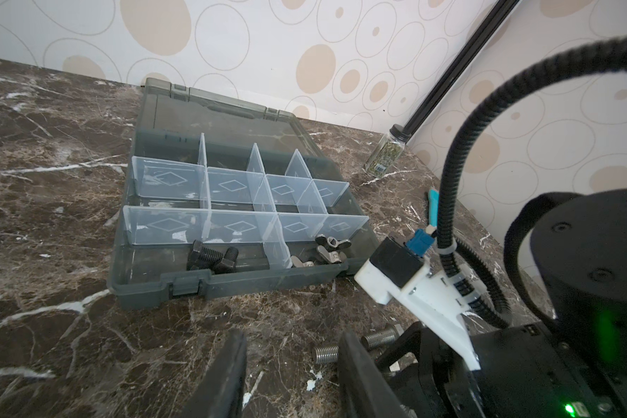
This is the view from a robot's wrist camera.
forward fingertip travel left to the grey organizer box @ (248, 289) (m) ... 0.123
